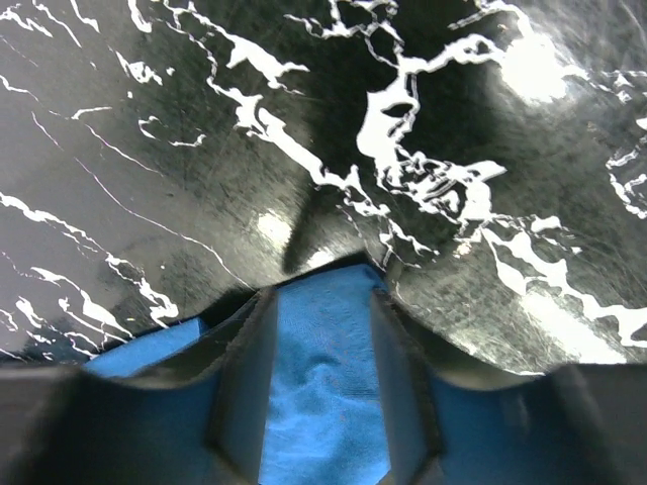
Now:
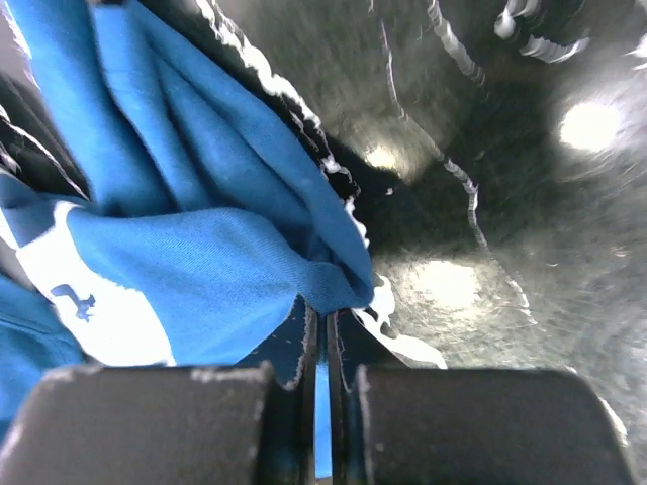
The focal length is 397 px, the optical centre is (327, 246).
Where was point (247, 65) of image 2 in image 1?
[10, 205]
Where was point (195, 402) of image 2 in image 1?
on the gripper
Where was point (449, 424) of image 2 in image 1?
on the gripper
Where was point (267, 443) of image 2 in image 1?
on the gripper
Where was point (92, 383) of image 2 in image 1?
on the gripper
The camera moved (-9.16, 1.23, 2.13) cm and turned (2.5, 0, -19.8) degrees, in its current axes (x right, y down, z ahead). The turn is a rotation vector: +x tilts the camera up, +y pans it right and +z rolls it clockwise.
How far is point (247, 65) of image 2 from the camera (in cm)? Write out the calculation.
In image 1: (10, 205)
Lens distortion: small
With the camera's turn undone = (10, 205) rotated by (-2.5, 0, 19.8) degrees = (42, 118)
Parallax in x = 42 − 247 = -205 px
Pixels from centre = 42 − 327 = -285 px
Depth = (focal length × move right − pixels from centre × move ahead) / parallax = (397 × (-9.16) − (-285) × 2.13) / (-205) = (-3636.52 − (-607.05)) / (-205) = -3029.47 / (-205) = 14.8 cm
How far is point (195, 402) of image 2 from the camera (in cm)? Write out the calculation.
In image 1: it moves with the camera, so can't triangulate
Estimated depth ≈ 3.2 cm
